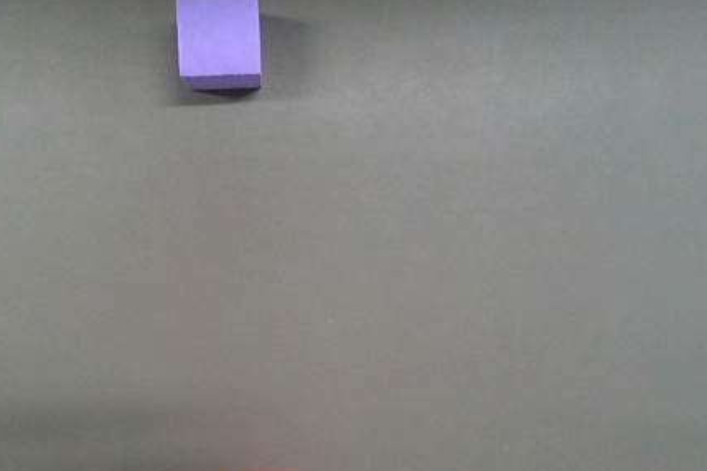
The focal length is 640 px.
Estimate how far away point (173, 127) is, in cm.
54.0
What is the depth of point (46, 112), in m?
0.538
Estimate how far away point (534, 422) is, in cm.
58.3
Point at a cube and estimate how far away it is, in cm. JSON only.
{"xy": [218, 22], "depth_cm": 47.2}
